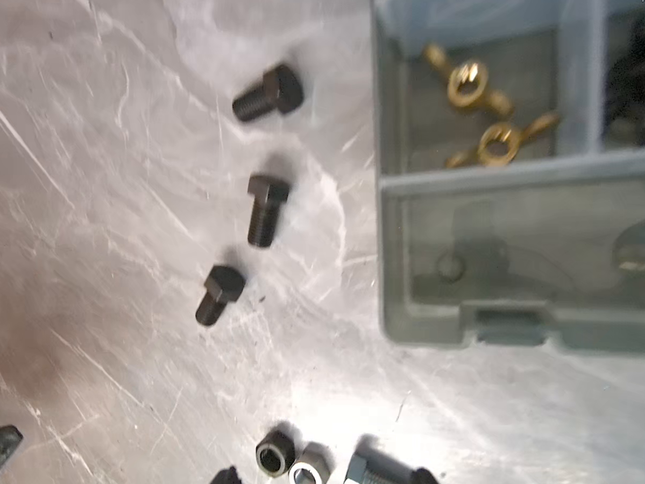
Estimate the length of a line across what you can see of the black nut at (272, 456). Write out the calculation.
Actual size ~ 2.9 cm
Opposite edges: (261, 470), (289, 437)
Size in pixels = sqrt((289 - 261)**2 + (470 - 437)**2) = 43 px
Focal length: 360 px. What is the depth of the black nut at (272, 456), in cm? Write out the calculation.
Distance from the camera = focal length * actual size / size in pixels = 360 * 2.9 / 43 = 24.3 cm
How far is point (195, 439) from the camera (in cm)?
28.7
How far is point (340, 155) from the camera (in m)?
0.213
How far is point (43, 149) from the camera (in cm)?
31.0
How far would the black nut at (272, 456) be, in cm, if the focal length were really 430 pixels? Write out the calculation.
Distance from the camera = focal length * actual size / size in pixels = 430 * 2.9 / 43 = 29.0 cm
